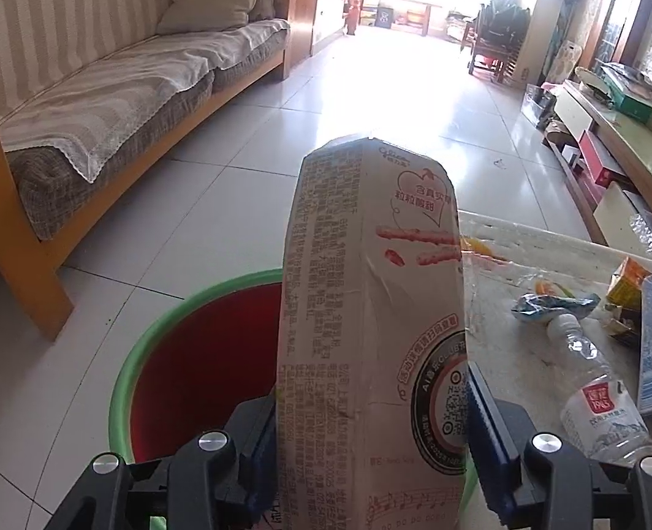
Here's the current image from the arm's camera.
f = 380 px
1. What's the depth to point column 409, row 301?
9.1 cm
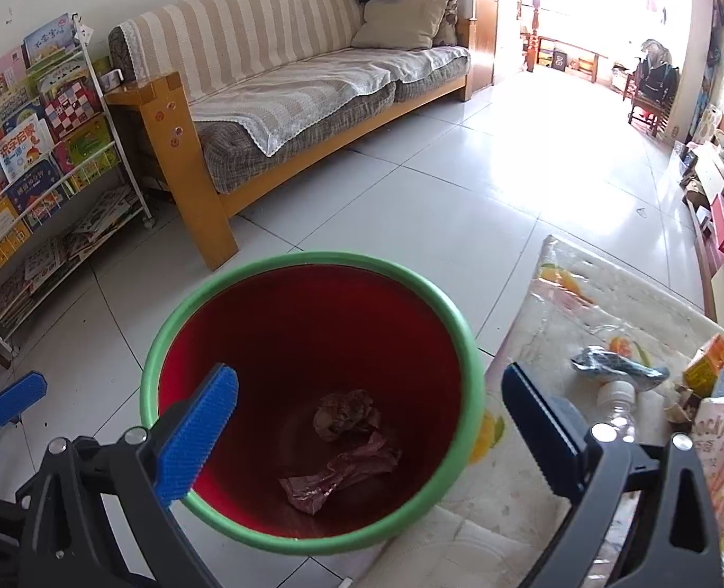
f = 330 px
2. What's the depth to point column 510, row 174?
119.1 cm
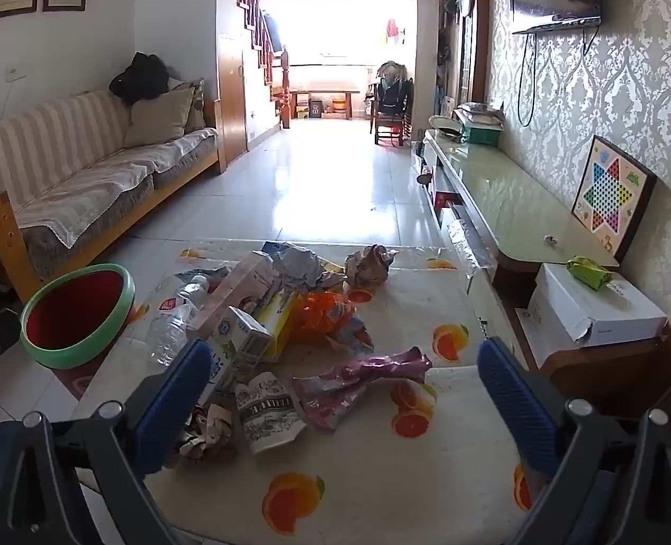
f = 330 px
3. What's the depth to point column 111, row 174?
125.6 cm
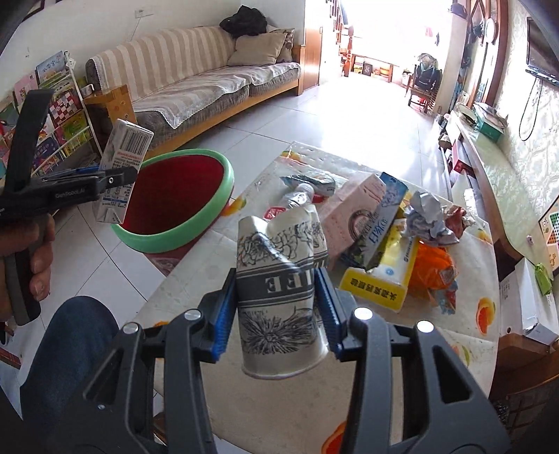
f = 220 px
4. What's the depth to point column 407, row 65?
277.6 cm
